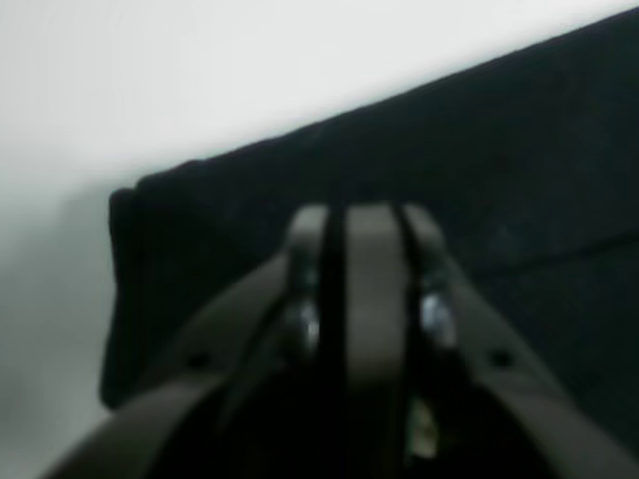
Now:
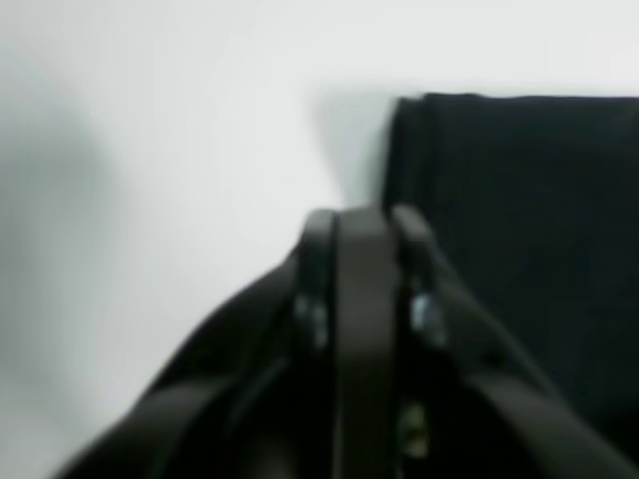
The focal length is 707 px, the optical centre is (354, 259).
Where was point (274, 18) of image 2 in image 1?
out of view
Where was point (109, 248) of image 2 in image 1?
out of view
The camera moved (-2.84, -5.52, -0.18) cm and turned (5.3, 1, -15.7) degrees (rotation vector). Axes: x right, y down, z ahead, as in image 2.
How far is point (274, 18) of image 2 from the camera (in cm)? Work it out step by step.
Same point in image 1: out of view, so can't triangulate
Depth: about 24.6 cm
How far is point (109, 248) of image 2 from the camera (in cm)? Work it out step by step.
Same point in image 1: out of view, so can't triangulate
Depth: about 24.9 cm
